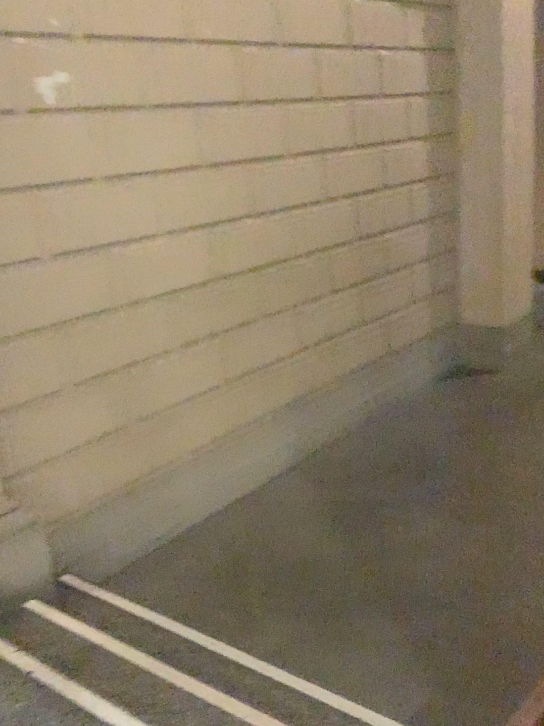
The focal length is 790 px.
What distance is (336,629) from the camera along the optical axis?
10.1ft

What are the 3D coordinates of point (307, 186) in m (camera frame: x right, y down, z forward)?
(0.20, -1.03, 4.58)

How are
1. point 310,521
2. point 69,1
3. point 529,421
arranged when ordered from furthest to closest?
point 529,421, point 310,521, point 69,1

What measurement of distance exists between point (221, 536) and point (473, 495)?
1.29 metres

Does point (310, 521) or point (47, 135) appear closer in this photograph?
point (47, 135)

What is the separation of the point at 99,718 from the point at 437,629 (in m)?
1.41

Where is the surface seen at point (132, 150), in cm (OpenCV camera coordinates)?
(-62, -95, 349)

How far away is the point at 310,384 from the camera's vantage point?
4885mm

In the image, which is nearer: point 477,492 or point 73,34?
point 73,34

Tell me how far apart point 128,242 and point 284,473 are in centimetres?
164

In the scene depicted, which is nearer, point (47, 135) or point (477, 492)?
point (47, 135)

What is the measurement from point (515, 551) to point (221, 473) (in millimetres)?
1584

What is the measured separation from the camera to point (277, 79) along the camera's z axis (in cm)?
426

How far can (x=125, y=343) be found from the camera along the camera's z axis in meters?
3.62

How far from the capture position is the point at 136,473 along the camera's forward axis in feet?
12.5

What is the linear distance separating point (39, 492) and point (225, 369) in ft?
4.12

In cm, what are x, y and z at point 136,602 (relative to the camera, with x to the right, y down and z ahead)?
(-56, 99, 326)

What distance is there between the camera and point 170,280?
12.4 feet

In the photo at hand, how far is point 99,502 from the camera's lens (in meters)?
3.63

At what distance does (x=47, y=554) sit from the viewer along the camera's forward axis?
3.23 meters

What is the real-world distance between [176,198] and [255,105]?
0.77m

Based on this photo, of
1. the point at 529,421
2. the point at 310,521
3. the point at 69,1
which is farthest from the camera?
the point at 529,421

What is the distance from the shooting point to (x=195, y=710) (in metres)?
2.32
